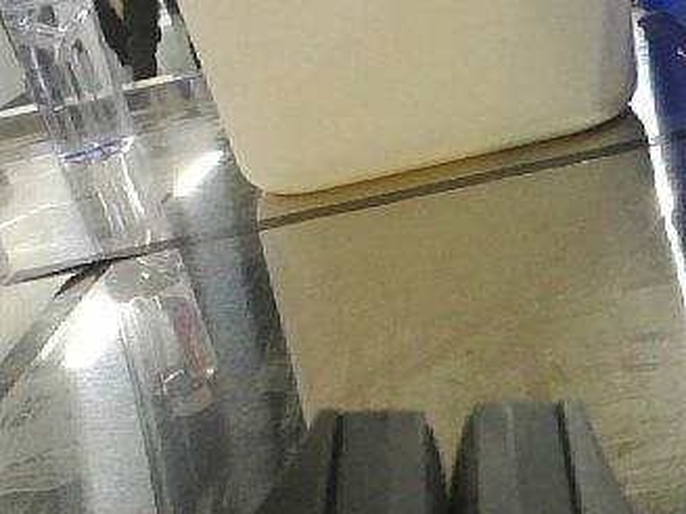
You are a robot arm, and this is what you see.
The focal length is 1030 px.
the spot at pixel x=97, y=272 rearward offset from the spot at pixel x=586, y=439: 16.0 in
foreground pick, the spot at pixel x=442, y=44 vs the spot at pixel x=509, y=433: the spot at pixel x=509, y=433
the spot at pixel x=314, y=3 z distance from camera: 19.6 in
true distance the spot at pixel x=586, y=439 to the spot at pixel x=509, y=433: 0.3 in
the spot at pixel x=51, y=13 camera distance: 28.1 in
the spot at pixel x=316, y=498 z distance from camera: 3.7 in
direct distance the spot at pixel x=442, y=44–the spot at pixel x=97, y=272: 7.9 in
